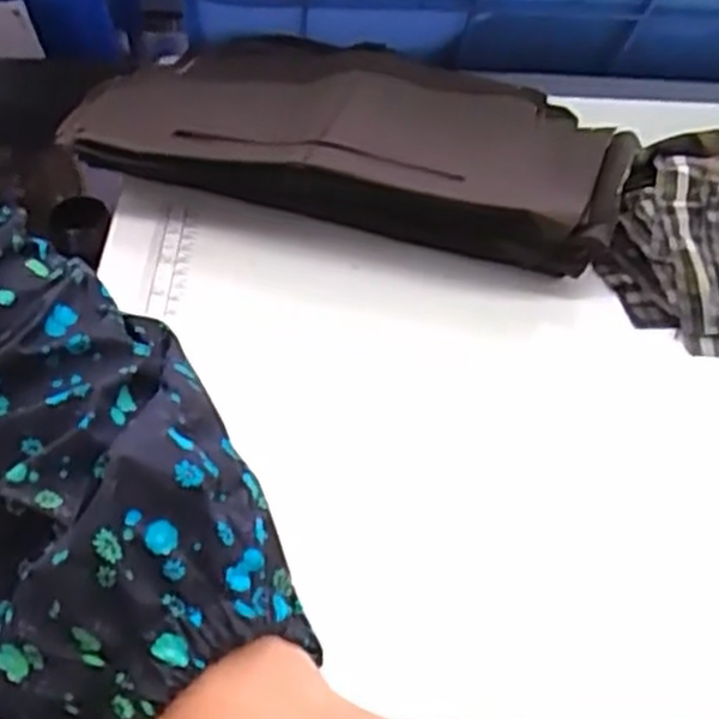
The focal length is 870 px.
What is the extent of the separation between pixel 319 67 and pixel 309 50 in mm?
26

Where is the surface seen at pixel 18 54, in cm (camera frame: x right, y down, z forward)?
(-22.7, -20.3, 57.0)

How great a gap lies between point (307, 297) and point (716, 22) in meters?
0.353

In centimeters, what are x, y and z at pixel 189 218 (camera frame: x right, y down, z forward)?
(-9.2, -7.6, 46.7)

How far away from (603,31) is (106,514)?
50.7 centimetres

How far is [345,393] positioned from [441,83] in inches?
8.21

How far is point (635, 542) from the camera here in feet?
1.592

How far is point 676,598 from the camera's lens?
0.487m

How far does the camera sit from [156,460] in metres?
0.242

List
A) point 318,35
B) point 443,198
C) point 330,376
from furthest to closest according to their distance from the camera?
point 318,35 > point 330,376 > point 443,198

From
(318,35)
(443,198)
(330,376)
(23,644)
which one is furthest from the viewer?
(318,35)

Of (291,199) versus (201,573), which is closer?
(201,573)

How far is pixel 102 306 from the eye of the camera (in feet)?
1.079

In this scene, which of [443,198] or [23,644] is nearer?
[23,644]

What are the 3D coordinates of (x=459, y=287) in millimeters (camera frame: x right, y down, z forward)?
(52, -38, 457)

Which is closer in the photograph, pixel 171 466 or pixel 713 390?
pixel 171 466

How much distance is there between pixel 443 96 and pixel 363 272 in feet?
0.474

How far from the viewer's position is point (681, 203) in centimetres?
46.0

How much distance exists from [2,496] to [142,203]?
0.259 m

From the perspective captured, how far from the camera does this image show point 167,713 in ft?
0.723

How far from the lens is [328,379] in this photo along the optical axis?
1.593ft

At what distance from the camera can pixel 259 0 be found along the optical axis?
555 mm

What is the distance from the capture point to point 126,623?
225 mm
